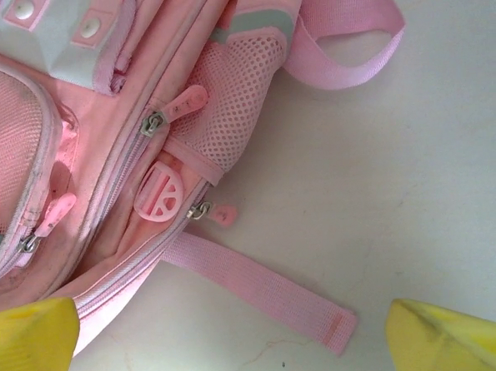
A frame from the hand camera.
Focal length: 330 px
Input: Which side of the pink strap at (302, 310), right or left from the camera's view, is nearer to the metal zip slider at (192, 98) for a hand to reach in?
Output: left
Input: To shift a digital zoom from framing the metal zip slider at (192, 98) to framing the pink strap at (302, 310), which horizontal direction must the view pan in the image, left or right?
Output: right
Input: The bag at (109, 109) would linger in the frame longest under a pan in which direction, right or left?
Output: left
